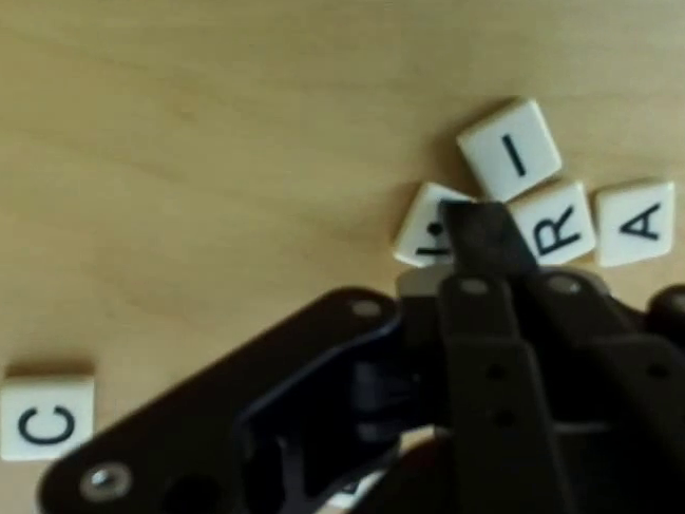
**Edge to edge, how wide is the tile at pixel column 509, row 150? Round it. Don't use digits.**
Two centimetres

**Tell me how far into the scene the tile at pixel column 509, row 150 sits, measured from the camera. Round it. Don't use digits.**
Seventeen centimetres

